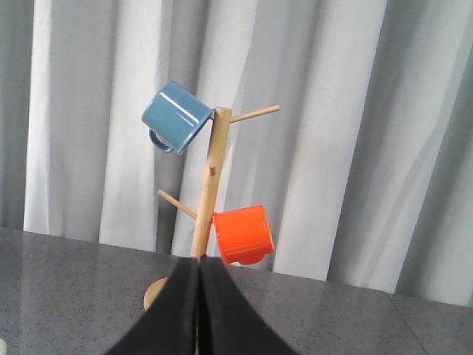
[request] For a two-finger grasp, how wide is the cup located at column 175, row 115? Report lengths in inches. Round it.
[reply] 3 inches.
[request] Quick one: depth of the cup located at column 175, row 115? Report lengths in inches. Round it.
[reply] 20 inches.
